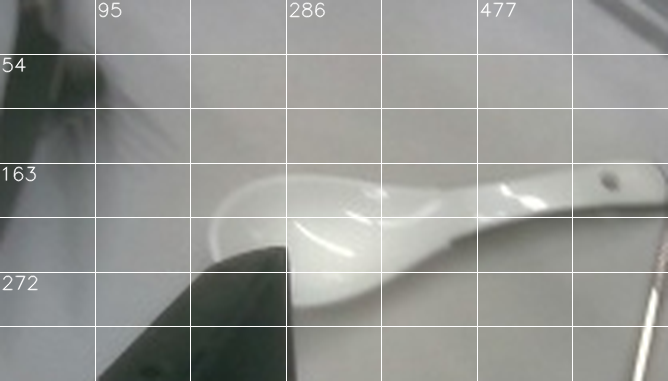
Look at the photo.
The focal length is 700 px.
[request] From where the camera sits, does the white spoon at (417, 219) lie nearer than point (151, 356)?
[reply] no
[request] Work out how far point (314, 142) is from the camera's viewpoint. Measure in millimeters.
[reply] 239mm
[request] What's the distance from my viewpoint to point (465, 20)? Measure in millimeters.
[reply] 250mm
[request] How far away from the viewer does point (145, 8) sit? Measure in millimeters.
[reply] 286mm
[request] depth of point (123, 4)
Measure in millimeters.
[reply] 289mm
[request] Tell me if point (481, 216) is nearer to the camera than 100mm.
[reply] no
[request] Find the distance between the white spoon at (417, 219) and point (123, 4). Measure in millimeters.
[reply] 154mm
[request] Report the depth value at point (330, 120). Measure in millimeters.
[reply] 242mm
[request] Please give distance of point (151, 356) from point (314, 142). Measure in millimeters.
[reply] 168mm
